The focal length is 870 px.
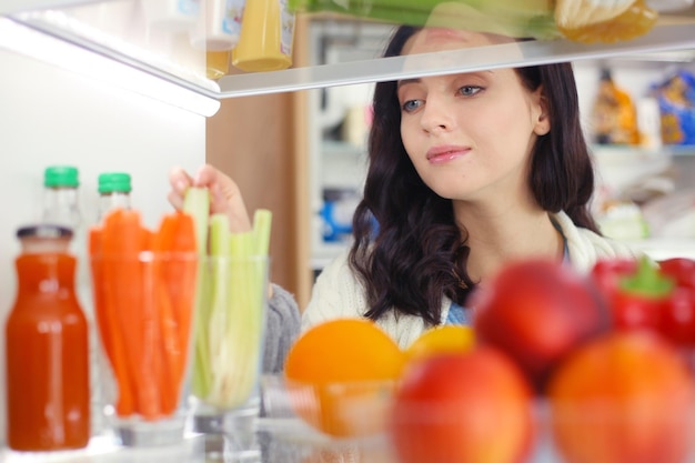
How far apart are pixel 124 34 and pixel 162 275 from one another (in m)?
0.29

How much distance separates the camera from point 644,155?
3482mm

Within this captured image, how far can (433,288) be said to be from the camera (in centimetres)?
176

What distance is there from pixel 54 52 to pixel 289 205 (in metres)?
2.43

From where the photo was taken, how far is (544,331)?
51cm

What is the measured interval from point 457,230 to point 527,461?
1.40 metres

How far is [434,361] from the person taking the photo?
19.5 inches

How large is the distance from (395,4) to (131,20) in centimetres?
26

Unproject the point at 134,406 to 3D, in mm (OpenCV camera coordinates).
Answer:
(-166, 137, 677)

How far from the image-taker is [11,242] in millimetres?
799

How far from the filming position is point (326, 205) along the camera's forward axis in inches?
130

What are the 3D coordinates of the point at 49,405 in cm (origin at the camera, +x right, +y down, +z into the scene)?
(-23, 14, 67)

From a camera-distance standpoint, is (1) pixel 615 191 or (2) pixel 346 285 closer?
(2) pixel 346 285

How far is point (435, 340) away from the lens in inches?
27.0

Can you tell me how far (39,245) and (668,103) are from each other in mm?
3150

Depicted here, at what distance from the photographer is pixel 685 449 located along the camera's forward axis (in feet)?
1.58

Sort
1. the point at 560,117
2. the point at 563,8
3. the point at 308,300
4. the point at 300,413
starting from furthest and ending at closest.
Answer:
the point at 308,300, the point at 560,117, the point at 563,8, the point at 300,413

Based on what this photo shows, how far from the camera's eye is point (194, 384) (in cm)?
71

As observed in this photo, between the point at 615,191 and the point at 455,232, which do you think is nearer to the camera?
the point at 455,232

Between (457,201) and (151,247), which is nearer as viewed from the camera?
(151,247)

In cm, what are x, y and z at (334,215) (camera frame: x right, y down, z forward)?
(-5, -6, 330)

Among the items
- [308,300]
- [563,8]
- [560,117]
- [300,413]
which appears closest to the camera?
[300,413]

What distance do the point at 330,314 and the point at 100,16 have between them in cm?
106
